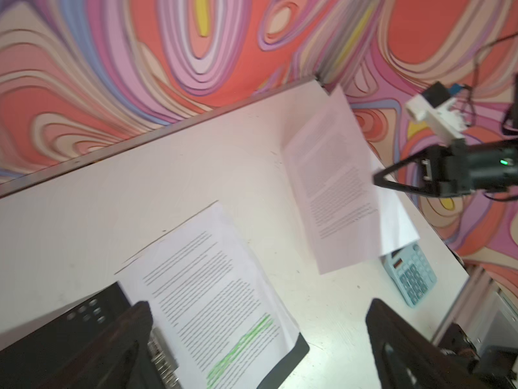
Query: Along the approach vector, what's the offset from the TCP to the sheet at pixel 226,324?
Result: 19.7 cm.
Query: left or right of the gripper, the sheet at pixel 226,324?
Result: Left.
